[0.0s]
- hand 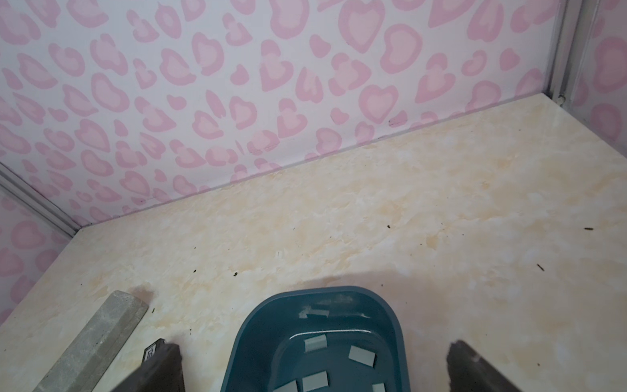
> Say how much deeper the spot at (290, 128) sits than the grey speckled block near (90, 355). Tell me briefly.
The spot at (290, 128) is 7.9 inches farther back.
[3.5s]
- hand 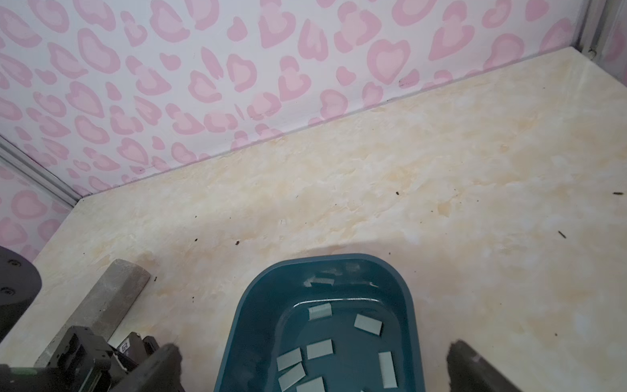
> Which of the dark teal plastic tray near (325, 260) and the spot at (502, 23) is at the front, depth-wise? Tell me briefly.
That's the dark teal plastic tray near (325, 260).
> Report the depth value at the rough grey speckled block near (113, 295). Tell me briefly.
15.1 inches, roughly.
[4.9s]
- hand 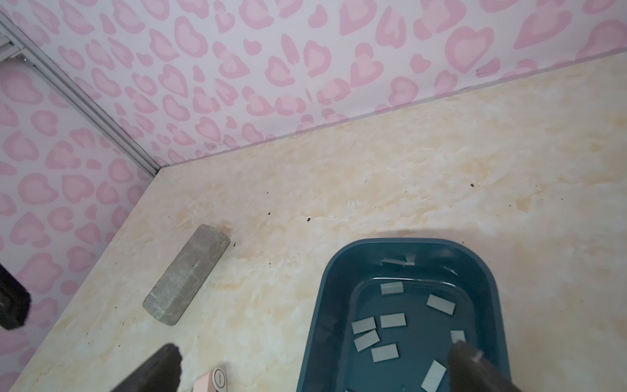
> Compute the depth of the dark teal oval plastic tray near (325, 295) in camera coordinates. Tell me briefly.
11.4 inches, roughly.
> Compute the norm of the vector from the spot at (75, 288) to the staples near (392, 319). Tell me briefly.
About 31.6 inches apart.
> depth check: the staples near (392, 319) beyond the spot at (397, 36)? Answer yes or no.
No
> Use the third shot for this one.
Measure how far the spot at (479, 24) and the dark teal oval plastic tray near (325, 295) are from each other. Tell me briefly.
Looks like 18.5 inches.
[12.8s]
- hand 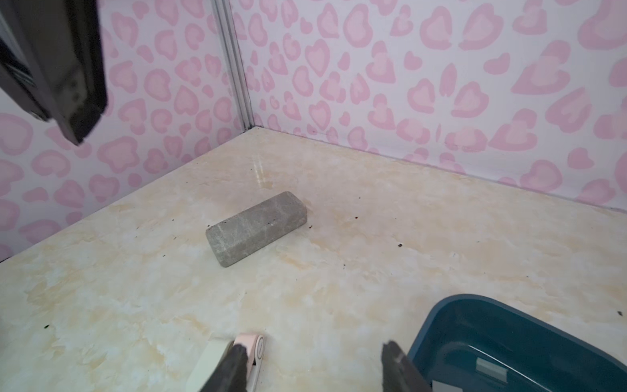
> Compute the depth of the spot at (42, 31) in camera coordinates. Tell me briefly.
3.1 inches from the camera.
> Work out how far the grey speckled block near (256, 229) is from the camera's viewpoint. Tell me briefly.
About 16.5 inches.
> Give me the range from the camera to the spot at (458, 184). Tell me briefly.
The camera is 20.4 inches from the spot at (458, 184).
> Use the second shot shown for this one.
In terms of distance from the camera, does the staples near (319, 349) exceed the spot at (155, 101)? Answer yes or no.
No
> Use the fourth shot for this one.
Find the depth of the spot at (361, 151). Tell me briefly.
It's about 25.9 inches away.
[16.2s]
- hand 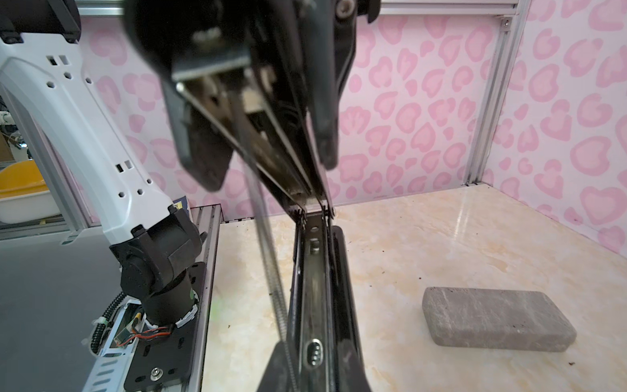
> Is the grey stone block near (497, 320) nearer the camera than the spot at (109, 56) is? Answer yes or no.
Yes
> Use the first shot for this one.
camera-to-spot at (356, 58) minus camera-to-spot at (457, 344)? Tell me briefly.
About 15.4 inches further away.
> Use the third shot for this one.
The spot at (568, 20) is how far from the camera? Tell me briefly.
Estimated at 16.5 inches.
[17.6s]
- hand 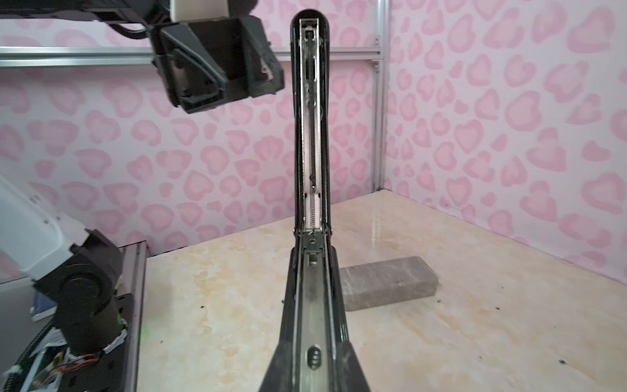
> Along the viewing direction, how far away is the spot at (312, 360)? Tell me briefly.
Roughly 3.1 inches.
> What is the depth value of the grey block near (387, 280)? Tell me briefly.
It's 16.8 inches away.
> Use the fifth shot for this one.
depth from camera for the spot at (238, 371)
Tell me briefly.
It's about 12.5 inches away.
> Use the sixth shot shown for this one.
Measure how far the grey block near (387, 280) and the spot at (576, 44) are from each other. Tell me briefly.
approx 19.6 inches
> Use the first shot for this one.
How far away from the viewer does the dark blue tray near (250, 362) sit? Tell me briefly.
Approximately 10.7 inches.
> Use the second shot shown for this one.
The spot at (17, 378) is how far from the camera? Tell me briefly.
It's roughly 7.0 inches from the lens.
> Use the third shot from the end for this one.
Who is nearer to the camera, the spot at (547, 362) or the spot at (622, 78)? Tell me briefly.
The spot at (547, 362), it seems.
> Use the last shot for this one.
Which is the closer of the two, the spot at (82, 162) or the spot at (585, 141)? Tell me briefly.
The spot at (585, 141).
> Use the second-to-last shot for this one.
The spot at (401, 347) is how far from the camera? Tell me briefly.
I'd estimate 13.3 inches.
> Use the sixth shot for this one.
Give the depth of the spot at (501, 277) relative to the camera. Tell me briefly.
About 18.5 inches from the camera.
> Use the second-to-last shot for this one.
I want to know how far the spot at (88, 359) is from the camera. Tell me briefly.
I'd say 13.1 inches.
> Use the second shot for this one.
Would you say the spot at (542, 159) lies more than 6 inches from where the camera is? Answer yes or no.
Yes
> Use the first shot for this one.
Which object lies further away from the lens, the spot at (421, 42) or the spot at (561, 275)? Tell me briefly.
The spot at (421, 42), I'd say.
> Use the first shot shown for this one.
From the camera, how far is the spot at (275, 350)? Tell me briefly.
That's 11.9 inches.
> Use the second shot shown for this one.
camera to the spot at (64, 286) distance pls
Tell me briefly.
Approximately 19.9 inches.
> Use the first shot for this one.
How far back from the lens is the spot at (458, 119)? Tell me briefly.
I'd estimate 19.3 inches.
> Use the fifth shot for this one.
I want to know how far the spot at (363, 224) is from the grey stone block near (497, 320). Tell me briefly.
That's roughly 11.5 inches.
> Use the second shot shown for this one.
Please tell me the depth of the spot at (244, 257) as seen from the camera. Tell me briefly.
Maybe 15.2 inches.
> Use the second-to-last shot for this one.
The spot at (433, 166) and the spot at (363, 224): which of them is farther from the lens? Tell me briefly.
The spot at (433, 166) is further.
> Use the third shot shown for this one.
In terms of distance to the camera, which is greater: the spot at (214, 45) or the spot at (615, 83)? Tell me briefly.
My answer is the spot at (214, 45).
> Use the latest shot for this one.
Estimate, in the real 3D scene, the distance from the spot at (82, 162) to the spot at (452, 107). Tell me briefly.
approx 34.1 inches
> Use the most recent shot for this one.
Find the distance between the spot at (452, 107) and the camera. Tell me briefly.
26.9 inches or so.
